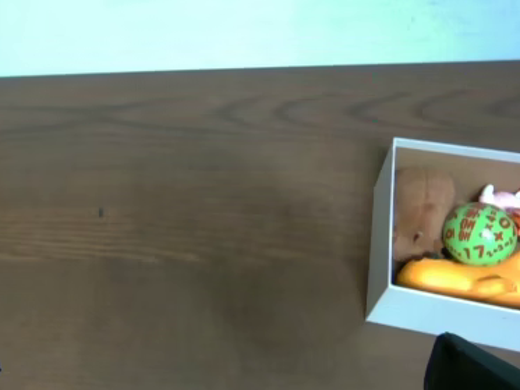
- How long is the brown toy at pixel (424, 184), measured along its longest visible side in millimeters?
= 98
